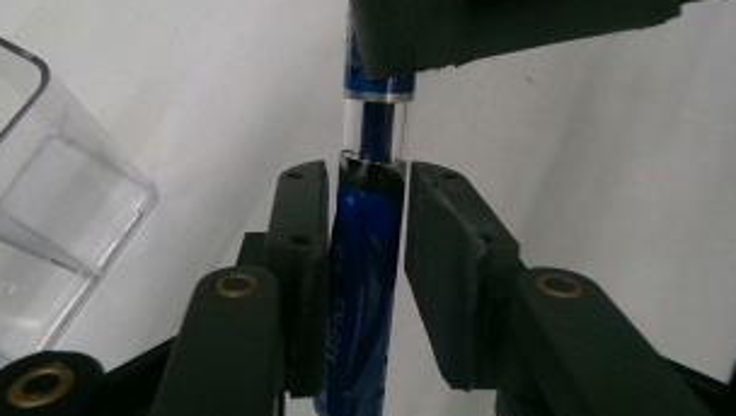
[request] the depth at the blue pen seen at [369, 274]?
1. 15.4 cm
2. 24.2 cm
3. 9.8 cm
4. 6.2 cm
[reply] 3
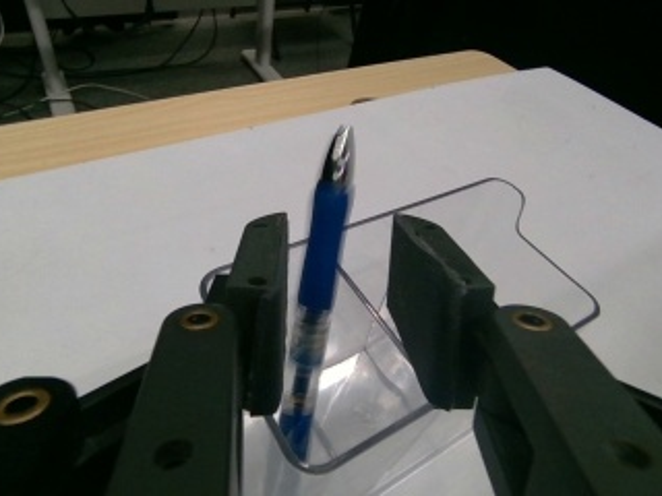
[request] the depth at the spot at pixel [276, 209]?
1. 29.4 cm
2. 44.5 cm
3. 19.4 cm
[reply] 1
